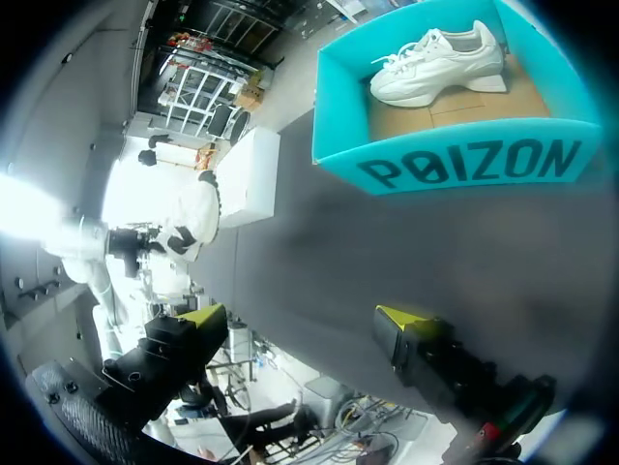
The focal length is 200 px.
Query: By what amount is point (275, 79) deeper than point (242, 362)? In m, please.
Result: 0.69
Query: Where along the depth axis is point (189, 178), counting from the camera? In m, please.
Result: 4.18
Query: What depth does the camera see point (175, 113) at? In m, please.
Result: 3.55
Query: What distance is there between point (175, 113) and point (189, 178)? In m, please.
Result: 1.73
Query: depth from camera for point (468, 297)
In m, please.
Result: 0.21
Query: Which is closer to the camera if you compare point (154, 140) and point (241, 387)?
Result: point (241, 387)
